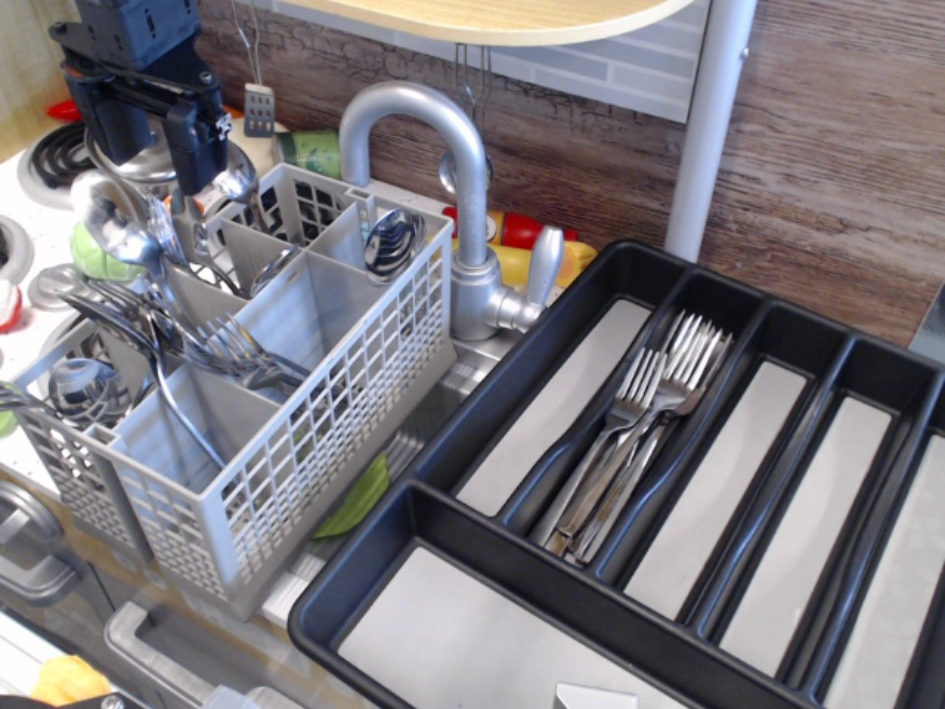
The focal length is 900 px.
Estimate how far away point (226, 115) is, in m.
0.420
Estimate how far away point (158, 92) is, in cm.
43.1
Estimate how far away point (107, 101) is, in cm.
45.0
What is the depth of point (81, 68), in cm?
43.8
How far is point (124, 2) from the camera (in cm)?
38.9
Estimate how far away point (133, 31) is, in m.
0.399
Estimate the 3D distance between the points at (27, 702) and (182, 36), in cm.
30.3
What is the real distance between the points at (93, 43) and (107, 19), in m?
0.022
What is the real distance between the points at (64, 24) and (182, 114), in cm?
8.7
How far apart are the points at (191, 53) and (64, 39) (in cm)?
6.5
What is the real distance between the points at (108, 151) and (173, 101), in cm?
6.2
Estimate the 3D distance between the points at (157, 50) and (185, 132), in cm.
3.9
